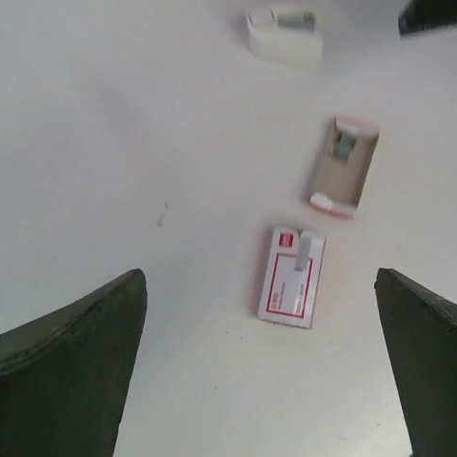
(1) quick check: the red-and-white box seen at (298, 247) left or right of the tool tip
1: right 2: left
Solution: 1
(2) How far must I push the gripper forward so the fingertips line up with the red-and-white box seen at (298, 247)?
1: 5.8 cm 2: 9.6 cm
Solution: 2
